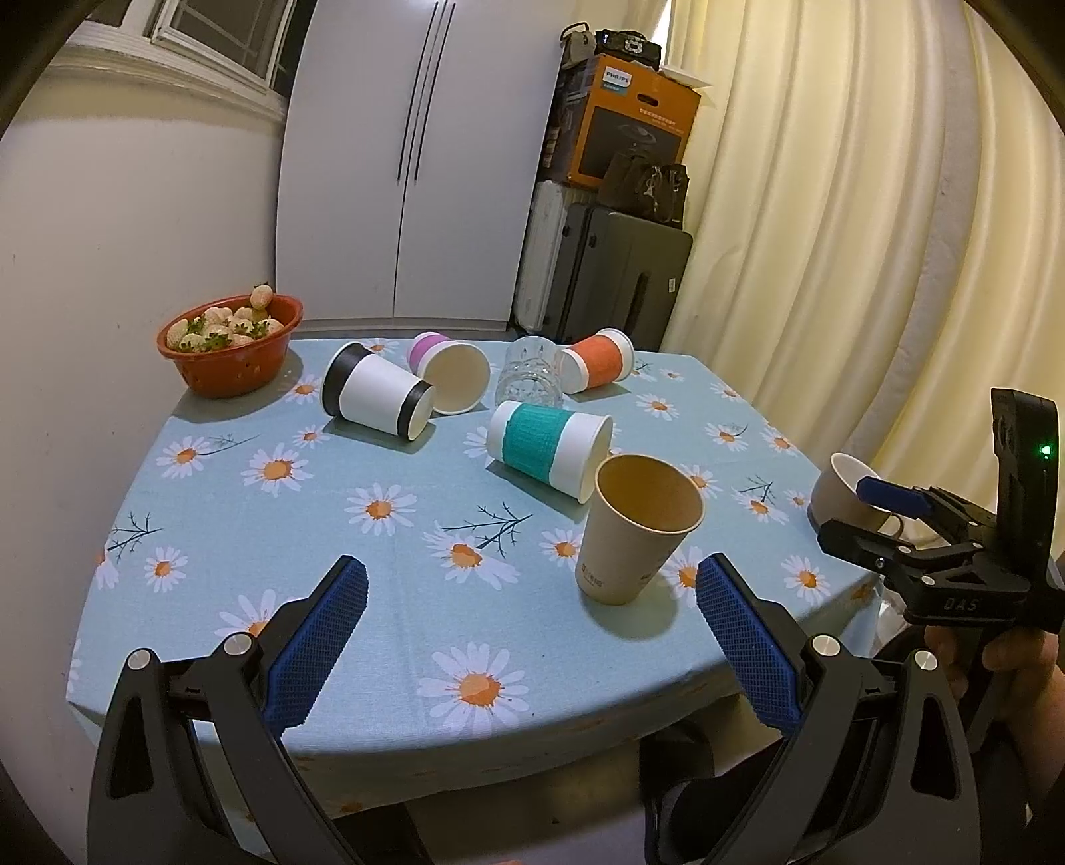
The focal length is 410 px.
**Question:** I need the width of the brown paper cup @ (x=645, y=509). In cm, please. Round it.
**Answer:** 6 cm

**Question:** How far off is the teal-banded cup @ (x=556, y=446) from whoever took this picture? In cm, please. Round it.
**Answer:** 32 cm

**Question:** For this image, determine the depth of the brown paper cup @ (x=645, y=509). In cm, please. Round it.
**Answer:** 27 cm

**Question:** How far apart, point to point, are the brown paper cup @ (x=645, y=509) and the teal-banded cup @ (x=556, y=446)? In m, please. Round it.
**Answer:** 0.08 m

